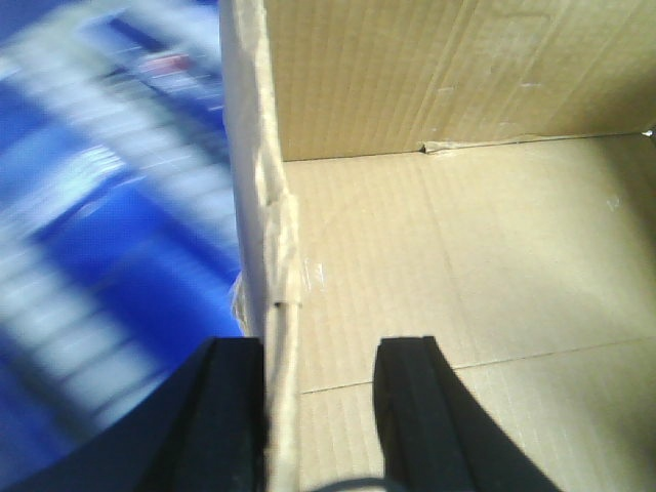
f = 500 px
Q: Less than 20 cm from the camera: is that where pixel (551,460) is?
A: no
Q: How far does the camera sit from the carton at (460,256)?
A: 32.2 cm
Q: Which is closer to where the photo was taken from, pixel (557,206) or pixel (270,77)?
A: pixel (270,77)
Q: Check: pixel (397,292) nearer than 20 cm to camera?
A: no
